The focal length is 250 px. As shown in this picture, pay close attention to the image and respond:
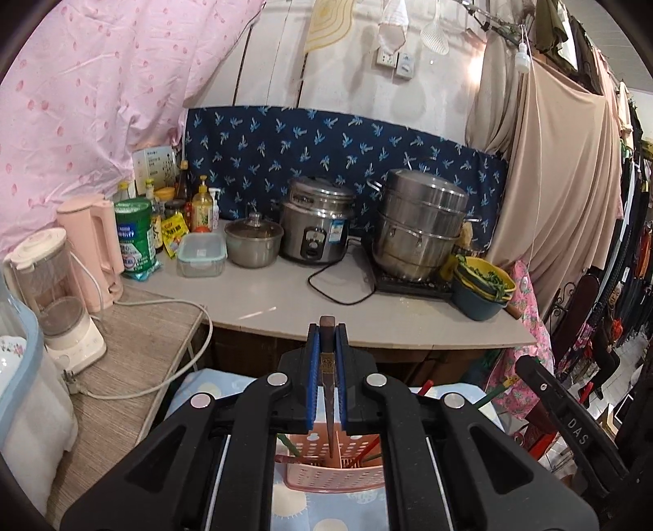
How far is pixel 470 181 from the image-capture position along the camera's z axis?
3.081 ft

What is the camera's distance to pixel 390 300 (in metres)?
0.74

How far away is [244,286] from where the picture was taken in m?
0.66

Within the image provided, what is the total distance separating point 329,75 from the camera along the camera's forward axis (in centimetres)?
85.2

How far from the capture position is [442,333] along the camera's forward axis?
630 millimetres

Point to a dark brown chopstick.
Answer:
[327, 392]

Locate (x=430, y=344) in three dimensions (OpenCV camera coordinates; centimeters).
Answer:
(26.5, 20.4, 58.2)

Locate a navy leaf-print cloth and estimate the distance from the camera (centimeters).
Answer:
[326,147], 90.2 centimeters

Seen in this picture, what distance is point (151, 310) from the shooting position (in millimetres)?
451

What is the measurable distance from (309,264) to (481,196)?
2.617 ft

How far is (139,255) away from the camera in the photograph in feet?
1.77

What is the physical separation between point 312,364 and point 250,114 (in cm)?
101.4

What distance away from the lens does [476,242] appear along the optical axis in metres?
0.97

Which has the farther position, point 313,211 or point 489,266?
point 489,266

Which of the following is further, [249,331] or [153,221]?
[153,221]

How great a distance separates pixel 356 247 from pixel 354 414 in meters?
1.00

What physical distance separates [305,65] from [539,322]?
58.72 inches

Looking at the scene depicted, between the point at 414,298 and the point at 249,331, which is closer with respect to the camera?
the point at 249,331

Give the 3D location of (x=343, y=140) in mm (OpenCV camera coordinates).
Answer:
(64, -480, 889)
